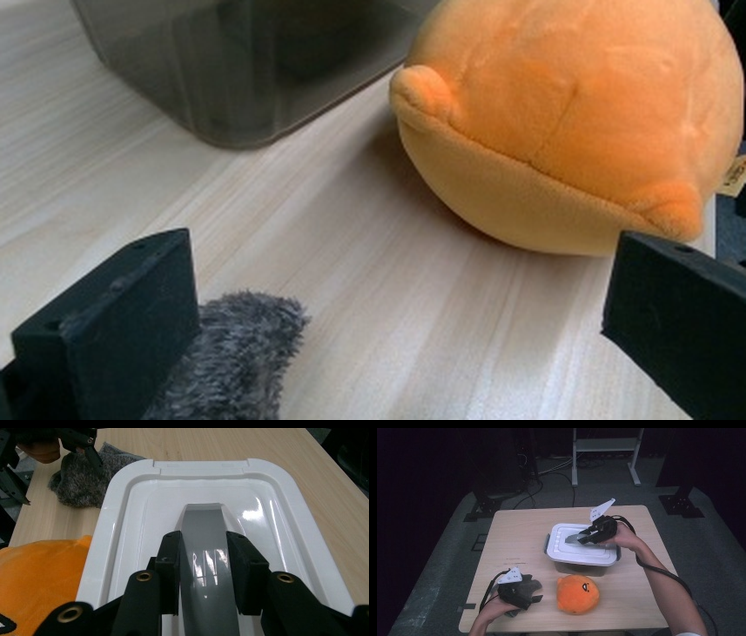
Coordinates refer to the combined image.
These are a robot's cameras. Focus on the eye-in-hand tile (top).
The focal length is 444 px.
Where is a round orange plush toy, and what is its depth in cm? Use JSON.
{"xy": [581, 103], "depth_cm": 13.3}
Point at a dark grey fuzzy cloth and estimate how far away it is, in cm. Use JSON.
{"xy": [219, 378], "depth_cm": 10.1}
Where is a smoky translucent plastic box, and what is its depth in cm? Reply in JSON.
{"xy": [255, 49], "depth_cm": 17.5}
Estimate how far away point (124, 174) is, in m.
0.196
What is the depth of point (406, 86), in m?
0.151
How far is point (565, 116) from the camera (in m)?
0.135
